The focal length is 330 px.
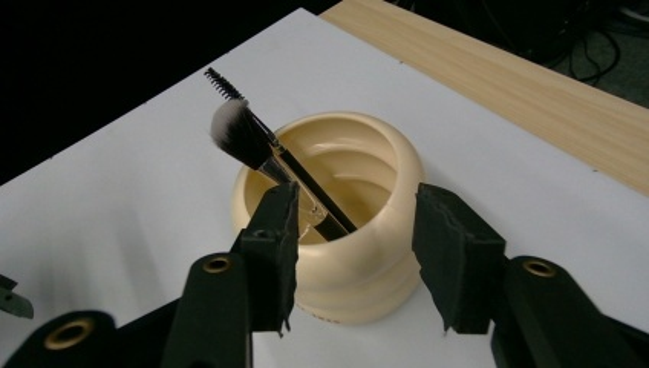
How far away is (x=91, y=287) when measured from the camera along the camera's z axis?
0.931ft

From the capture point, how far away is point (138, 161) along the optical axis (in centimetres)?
36.6

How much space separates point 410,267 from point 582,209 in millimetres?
138

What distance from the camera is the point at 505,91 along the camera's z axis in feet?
1.07

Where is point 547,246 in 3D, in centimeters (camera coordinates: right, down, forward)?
(14.4, 4.0, 21.4)

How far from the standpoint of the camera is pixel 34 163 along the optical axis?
0.45 meters

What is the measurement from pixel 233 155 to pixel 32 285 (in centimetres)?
27.6

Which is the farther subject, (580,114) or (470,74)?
(470,74)

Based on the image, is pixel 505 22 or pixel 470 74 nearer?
pixel 470 74

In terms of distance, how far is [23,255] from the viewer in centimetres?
32.4

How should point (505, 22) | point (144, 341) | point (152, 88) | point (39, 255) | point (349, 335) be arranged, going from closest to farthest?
1. point (144, 341)
2. point (349, 335)
3. point (39, 255)
4. point (152, 88)
5. point (505, 22)

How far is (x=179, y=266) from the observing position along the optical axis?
0.27 m

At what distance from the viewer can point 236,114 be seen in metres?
0.17

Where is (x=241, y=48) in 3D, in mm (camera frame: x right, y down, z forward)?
(-113, -185, 452)

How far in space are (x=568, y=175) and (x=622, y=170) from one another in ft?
0.18

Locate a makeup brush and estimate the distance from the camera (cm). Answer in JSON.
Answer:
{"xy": [253, 144], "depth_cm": 16.8}

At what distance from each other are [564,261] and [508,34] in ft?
4.22

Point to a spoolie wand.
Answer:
(219, 83)

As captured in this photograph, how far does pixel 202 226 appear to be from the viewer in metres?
0.29
